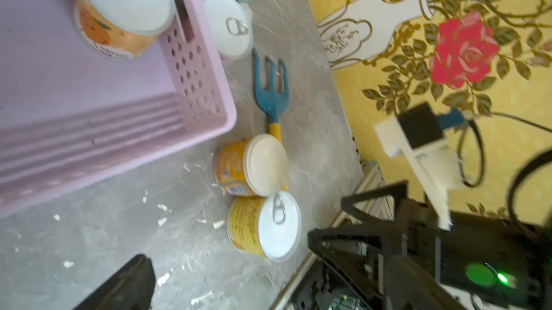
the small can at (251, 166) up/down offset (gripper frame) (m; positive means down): 0.066
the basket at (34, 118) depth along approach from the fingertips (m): 0.128
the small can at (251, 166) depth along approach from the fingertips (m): 0.161
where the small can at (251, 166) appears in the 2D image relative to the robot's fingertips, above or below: above
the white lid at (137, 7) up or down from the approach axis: up
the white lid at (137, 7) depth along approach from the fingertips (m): 0.184
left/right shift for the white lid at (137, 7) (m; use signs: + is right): -0.116
